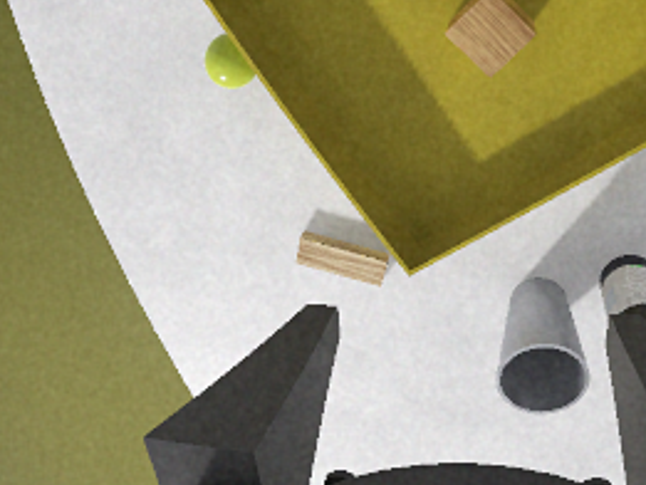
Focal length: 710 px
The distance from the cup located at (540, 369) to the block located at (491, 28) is 258 millimeters.
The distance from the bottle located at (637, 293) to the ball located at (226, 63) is 326 millimeters.
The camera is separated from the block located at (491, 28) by 405 millimeters.
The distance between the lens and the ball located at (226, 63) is 464 millimeters.
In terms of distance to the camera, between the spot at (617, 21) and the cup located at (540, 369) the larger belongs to the cup located at (540, 369).
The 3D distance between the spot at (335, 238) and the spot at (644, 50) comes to 273 millimeters.
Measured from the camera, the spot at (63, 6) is 517 millimeters away.
